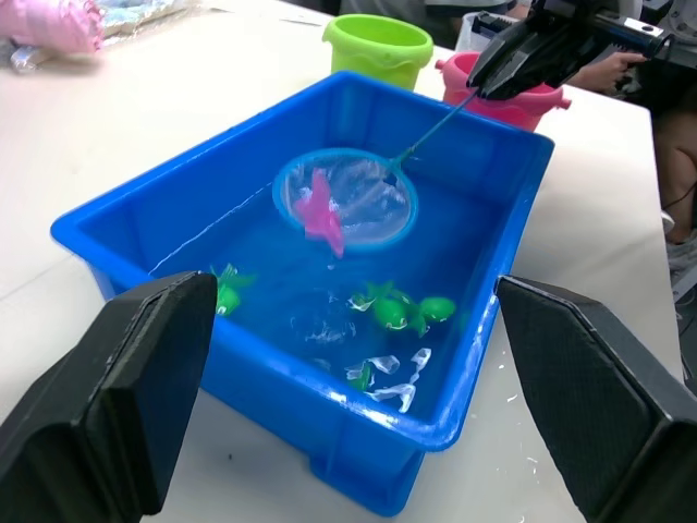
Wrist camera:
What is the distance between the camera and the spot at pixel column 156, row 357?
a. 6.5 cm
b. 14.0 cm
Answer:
a.
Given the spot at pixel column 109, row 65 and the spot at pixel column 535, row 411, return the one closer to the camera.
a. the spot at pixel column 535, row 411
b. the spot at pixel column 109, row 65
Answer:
a.
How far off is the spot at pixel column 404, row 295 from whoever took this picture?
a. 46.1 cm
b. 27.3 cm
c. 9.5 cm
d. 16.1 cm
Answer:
b.
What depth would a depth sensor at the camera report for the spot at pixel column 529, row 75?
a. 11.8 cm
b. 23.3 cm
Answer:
b.
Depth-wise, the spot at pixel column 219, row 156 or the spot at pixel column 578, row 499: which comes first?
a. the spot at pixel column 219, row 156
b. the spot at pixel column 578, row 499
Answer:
b.
